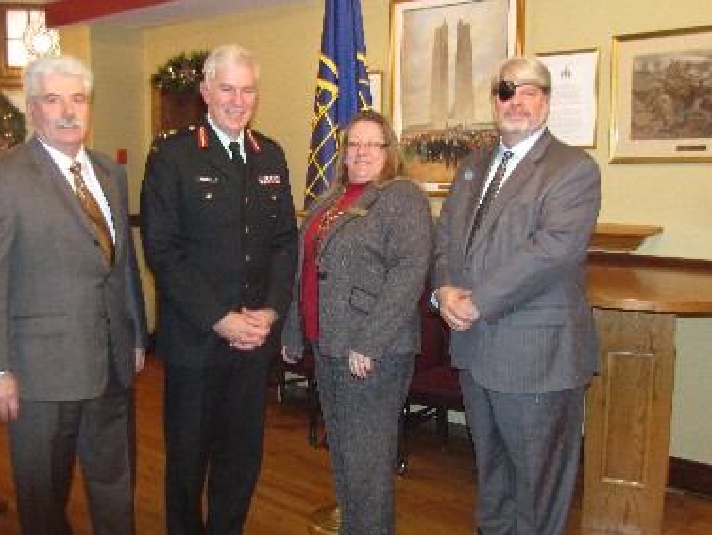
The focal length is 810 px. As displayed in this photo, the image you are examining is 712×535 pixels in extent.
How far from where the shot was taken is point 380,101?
4.39 metres

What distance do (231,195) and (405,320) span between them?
61 centimetres

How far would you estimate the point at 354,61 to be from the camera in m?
2.92

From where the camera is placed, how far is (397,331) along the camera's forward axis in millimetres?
2301

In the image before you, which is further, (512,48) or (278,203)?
(512,48)

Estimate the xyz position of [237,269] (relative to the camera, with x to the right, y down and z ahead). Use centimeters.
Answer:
(-34, 1, 228)

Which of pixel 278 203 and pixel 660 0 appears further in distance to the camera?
pixel 660 0

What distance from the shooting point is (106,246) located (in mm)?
2205

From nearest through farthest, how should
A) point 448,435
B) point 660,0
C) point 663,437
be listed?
1. point 663,437
2. point 660,0
3. point 448,435

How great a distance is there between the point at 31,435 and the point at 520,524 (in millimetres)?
1435

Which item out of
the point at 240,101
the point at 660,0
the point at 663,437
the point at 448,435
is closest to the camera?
the point at 240,101

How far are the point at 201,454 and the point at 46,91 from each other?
1.10m

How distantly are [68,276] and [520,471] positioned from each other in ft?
4.61

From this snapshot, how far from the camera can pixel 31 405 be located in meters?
2.13

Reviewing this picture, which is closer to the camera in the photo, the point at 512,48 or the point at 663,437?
the point at 663,437

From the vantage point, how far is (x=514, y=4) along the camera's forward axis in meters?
3.87

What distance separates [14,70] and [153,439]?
4.11m

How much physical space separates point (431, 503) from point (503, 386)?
3.68 feet

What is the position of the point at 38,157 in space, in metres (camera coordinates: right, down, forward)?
(-0.85, -0.29, 2.13)

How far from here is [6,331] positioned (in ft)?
6.75

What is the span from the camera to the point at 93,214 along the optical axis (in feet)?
7.22

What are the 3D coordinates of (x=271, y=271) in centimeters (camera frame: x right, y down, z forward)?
(-26, 1, 241)

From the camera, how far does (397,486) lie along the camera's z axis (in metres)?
3.43
